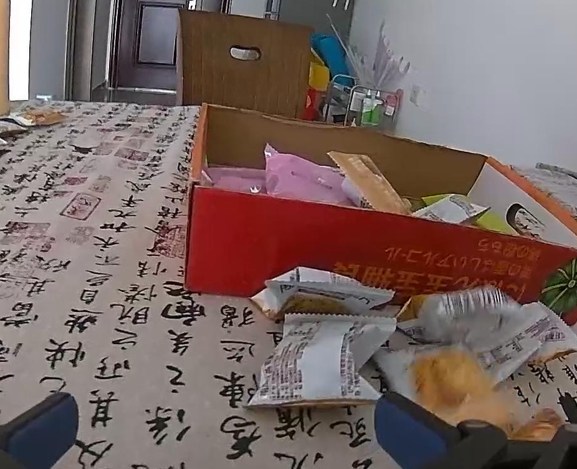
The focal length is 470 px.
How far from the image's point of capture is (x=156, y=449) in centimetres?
17.2

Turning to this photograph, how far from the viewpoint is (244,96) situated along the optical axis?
1248 mm

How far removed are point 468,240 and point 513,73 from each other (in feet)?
4.286

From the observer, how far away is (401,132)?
2.126 m

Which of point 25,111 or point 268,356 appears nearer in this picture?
point 268,356

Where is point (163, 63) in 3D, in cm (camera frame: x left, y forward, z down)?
(122.4, 443.4, -176.8)

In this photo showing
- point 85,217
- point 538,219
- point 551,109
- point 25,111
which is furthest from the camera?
point 551,109

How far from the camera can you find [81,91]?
3.555 m

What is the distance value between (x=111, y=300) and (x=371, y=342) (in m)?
0.147

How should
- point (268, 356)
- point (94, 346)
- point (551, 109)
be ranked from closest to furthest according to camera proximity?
point (94, 346) < point (268, 356) < point (551, 109)

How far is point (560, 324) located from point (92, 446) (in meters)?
0.278

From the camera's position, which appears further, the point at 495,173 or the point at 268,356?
the point at 495,173

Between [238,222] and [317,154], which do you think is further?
[317,154]

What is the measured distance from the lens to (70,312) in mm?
236

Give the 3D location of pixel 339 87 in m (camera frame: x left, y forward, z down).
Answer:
(-0.275, 2.335, -0.761)

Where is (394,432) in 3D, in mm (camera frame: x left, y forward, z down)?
(-31, 121, 55)

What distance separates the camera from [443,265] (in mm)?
288

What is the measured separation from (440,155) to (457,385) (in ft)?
1.117

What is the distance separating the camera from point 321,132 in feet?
1.538

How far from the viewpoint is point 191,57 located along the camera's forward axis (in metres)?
1.147

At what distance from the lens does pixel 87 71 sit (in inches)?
139.13

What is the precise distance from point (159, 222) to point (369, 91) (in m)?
1.935

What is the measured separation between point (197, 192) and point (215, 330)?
0.076 metres
